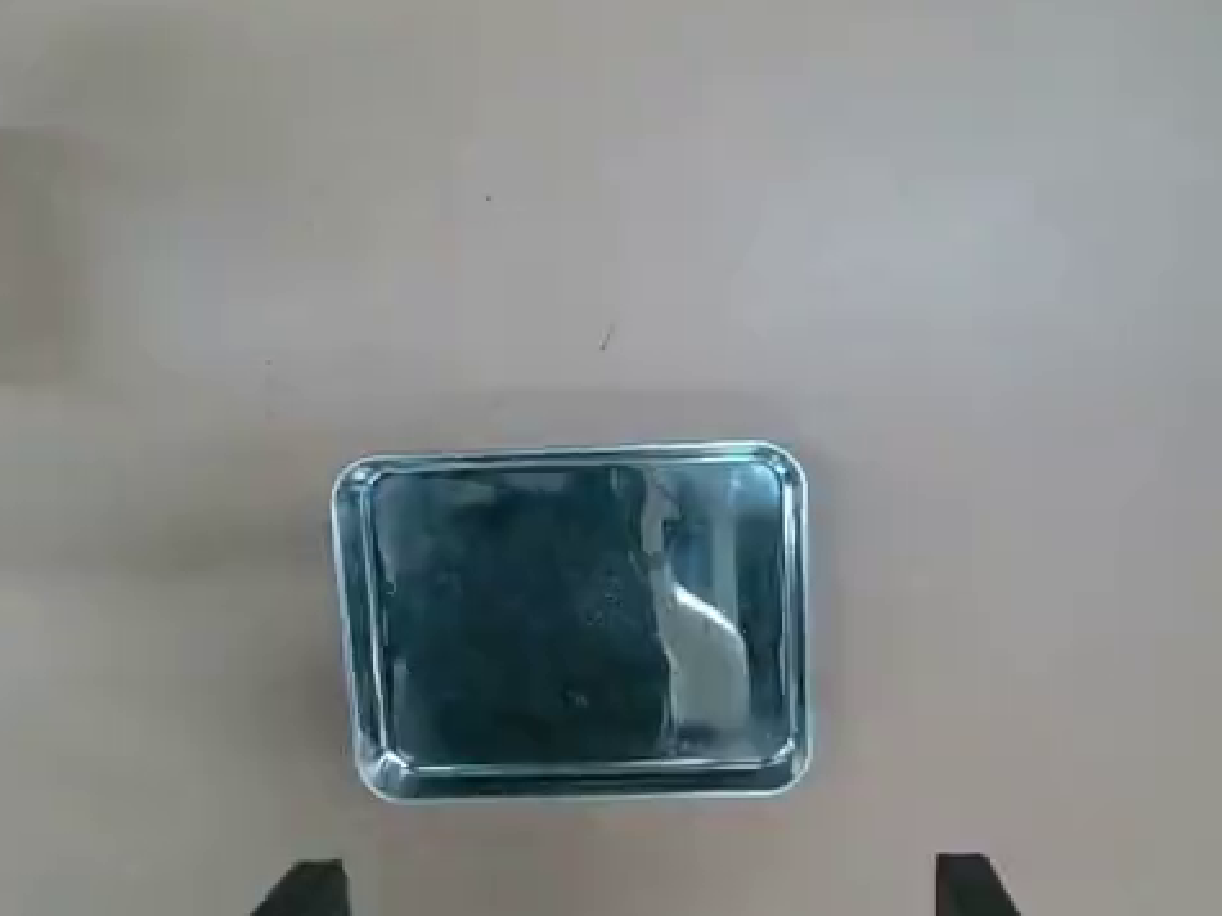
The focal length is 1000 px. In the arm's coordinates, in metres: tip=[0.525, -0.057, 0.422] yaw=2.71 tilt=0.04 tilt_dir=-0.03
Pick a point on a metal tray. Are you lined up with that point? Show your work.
Metal tray: at (574, 623)
Going straight down, the gripper lands at: (721, 514)
Offset right in the picture ≈ -0.085 m
Offset up in the picture ≈ -0.064 m
Picture right, in the arm's axes = (cos(yaw), sin(yaw)) = (cos(2.71), sin(2.71)) = (-0.908, 0.418)
Picture up, in the arm's axes = (-sin(yaw), cos(yaw)) = (-0.418, -0.908)
Move = offset right · picture right + offset up · picture up = -0.085 · (-0.908, 0.418) + (-0.064) · (-0.418, -0.908) = (0.104, 0.023) m
New position = tip + move = (0.525, -0.057) + (0.104, 0.023) = (0.629, -0.034) m
Length of the move = √(0.104² + 0.023²) = 0.107 m
Lined up (within 0.02 m)? 0.107 ≥ 0.02, so no
